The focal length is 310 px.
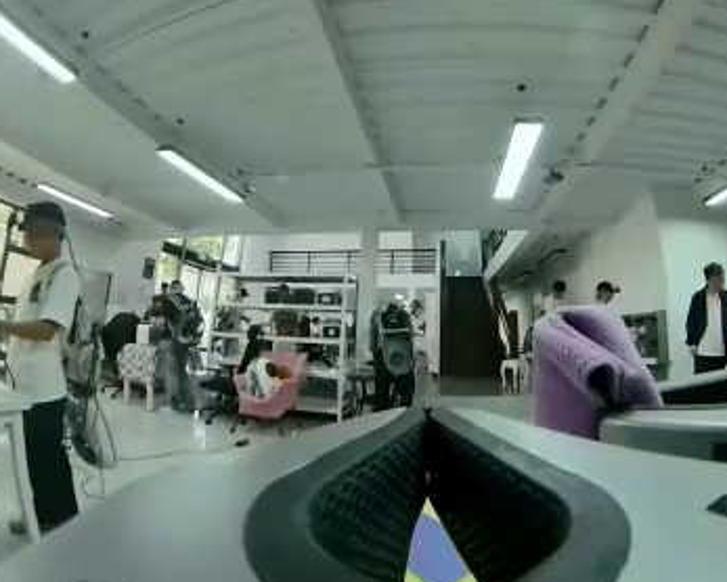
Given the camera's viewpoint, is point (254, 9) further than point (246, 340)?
No

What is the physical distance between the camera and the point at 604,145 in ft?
7.44

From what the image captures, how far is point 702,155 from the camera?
2.20 m

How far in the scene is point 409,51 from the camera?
1886 millimetres

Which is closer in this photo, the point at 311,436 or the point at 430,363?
the point at 311,436

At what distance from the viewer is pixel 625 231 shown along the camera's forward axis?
3.61 meters

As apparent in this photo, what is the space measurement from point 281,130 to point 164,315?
2.85 metres

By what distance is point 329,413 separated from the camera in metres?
4.10

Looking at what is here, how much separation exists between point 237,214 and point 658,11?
5.45 metres

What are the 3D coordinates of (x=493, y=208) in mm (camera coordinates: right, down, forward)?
(1951, -1247, 4387)

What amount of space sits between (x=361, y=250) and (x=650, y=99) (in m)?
4.11

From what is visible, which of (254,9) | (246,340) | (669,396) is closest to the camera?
(669,396)

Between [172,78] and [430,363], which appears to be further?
[430,363]

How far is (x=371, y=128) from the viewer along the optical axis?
2.79 metres

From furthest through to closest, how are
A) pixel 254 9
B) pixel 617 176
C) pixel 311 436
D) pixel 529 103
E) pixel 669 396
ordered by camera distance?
pixel 617 176 > pixel 529 103 > pixel 254 9 > pixel 669 396 > pixel 311 436

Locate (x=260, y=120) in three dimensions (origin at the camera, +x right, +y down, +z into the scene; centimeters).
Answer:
(-103.9, -161.0, 278.1)

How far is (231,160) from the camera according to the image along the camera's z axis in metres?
3.49

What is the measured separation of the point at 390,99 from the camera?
7.916ft

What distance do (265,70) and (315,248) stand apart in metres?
3.12

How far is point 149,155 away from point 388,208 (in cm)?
314.0

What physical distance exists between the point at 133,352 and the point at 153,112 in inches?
119.84

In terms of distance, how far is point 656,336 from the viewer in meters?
2.97

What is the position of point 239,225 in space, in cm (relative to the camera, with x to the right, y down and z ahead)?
(-204.9, -104.5, 507.8)
